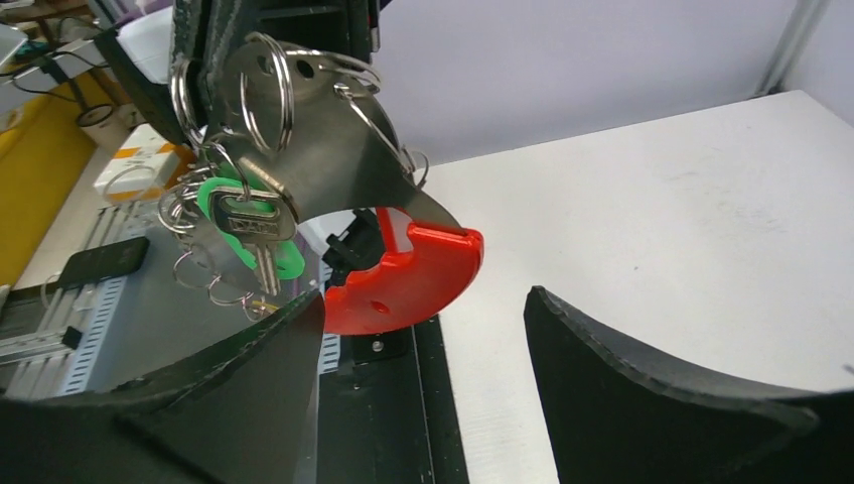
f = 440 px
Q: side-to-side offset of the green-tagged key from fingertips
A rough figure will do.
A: 4 centimetres left
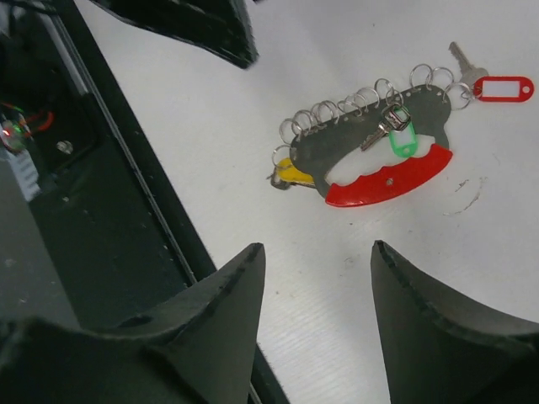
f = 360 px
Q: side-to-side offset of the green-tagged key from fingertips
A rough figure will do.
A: 7 centimetres right
